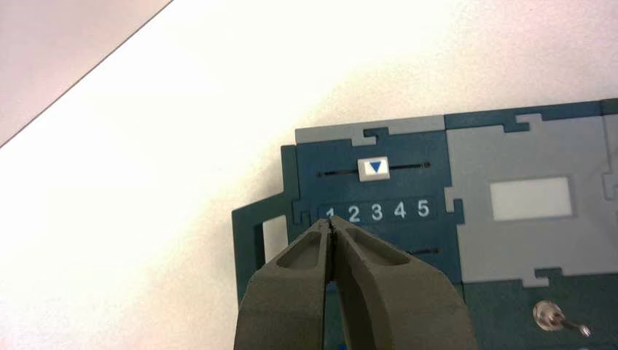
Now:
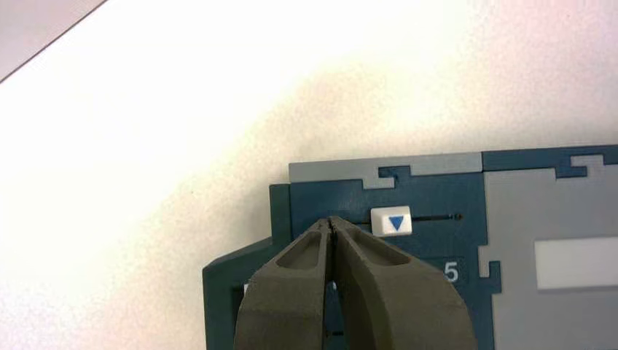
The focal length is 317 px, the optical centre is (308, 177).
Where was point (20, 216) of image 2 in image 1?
[85, 192]
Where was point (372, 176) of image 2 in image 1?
[359, 136]
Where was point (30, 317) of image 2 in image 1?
[94, 274]
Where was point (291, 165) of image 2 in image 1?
[296, 131]
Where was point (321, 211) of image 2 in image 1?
[320, 164]
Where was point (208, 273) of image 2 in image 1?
[237, 214]
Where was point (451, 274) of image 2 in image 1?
[423, 210]
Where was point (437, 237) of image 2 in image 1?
[411, 181]
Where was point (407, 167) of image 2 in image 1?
[386, 128]
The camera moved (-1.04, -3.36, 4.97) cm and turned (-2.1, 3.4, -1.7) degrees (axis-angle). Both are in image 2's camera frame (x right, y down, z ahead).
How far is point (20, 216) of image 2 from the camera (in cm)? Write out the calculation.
Same point in image 1: (85, 192)
Lens distortion: small
With the camera's turn undone = (85, 192) rotated by (2.1, -3.4, 1.7) degrees = (56, 174)
Disparity in y = 174 - 216 = -42 px
Pixels from centre = 174 - 177 = -3 px
Depth = (focal length × move down - pixels from centre × move ahead) / disparity = (317 × (-3.36) - (-3) × 4.97) / (-42) = (-1065.12 - (-14.91)) / (-42) = -1050.21 / (-42) = 25.0 cm
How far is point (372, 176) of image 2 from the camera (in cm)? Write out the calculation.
Same point in image 1: (359, 136)
Lens distortion: small
With the camera's turn undone = (359, 136) rotated by (2.1, -3.4, 1.7) degrees = (341, 126)
Disparity in y = 126 - 176 = -50 px
Pixels from centre = 126 - 177 = -51 px
Depth = (focal length × move down - pixels from centre × move ahead) / disparity = (317 × (-3.36) - (-51) × 4.97) / (-50) = (-1065.12 - (-253.47)) / (-50) = -811.65 / (-50) = 16.2 cm
